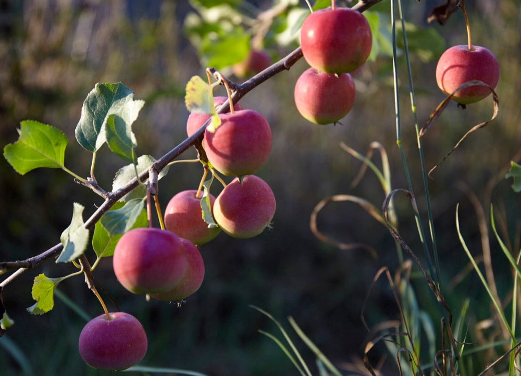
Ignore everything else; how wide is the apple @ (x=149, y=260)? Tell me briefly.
Around 45 millimeters, I'd say.
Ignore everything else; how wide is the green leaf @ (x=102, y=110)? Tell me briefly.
Around 39 millimeters, I'd say.
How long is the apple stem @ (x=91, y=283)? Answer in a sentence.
It measures roughly 51 millimeters.
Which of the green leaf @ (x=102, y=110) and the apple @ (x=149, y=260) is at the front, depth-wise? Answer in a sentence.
The apple sits closer.
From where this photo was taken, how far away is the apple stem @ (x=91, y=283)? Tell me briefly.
Looks like 600 millimeters.
